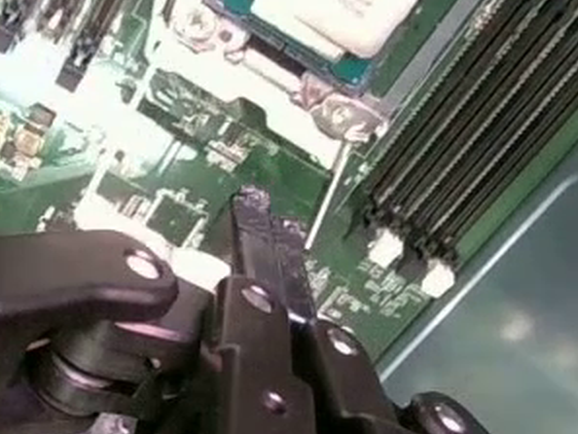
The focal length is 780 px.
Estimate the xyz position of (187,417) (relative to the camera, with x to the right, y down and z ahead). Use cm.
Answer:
(-1.3, 2.6, 9.8)

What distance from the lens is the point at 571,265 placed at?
223mm

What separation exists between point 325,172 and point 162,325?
140 millimetres

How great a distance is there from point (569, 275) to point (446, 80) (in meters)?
0.064

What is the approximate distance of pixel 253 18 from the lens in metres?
0.214

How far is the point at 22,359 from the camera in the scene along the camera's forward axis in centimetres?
10.4

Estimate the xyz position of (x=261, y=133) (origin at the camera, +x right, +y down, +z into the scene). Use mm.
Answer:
(-9, -24, 235)

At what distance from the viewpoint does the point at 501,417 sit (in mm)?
213

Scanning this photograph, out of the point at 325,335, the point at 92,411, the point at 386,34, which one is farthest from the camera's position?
the point at 386,34

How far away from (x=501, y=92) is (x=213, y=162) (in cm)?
8.5

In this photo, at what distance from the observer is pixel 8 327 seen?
88mm

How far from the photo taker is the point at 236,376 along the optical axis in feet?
0.306

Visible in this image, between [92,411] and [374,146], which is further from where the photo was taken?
[374,146]

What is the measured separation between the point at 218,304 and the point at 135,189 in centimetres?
13.1

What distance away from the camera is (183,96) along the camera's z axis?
22.8 centimetres

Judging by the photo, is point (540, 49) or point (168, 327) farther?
point (540, 49)

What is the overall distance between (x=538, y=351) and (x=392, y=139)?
0.074 meters

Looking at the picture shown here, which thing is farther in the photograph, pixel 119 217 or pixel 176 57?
pixel 119 217

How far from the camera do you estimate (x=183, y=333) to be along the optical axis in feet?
0.364

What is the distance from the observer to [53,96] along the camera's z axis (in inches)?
8.81

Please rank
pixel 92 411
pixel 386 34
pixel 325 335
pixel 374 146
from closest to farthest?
pixel 92 411, pixel 325 335, pixel 386 34, pixel 374 146

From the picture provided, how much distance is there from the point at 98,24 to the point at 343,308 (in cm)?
12.1

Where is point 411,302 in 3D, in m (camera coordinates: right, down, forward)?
(0.041, 0.029, 0.266)
